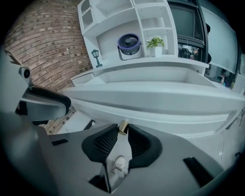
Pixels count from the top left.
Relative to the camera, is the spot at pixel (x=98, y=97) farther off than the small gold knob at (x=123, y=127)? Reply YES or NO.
YES.

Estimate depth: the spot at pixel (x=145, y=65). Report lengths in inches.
Estimated at 11.0 inches.

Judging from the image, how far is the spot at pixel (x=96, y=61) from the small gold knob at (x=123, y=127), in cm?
96.6 centimetres or so.

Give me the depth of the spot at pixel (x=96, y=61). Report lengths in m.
Close to 0.750 metres.

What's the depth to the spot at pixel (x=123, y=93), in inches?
Somewhere near 3.8 inches.

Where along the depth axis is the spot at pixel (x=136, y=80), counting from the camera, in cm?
34.4 centimetres from the camera.

